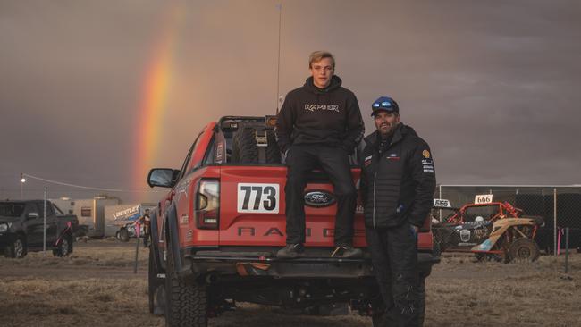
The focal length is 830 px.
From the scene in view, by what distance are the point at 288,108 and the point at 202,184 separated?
39.0 inches

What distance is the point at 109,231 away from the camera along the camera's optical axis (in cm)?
5781

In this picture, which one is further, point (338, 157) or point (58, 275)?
point (58, 275)

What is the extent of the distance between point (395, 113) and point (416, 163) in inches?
18.9

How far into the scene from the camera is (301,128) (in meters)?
6.74

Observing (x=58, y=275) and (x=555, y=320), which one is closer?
(x=555, y=320)

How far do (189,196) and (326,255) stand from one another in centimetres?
118

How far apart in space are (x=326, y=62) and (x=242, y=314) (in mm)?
4470

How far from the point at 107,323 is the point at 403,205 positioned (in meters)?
4.15

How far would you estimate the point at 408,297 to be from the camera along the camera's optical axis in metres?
6.45

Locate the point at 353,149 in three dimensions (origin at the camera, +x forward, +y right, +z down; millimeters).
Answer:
(6992, 528, -116)

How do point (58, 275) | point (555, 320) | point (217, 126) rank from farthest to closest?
point (58, 275) > point (555, 320) > point (217, 126)

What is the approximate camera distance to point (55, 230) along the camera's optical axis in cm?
2644

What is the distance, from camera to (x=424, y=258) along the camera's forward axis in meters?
6.66

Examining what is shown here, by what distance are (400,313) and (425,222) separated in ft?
2.51

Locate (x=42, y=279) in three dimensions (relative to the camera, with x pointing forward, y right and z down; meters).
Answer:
(15.69, -4.66, 2.18)

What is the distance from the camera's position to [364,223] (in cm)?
662

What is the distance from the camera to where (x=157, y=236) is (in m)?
9.01

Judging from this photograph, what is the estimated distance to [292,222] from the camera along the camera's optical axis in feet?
20.3

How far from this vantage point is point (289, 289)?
22.6 feet

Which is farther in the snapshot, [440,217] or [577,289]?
[440,217]

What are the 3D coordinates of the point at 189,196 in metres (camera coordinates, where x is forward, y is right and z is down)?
(6.50, -0.78, 0.25)

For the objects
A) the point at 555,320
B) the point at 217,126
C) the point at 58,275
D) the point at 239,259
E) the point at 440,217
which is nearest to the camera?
the point at 239,259
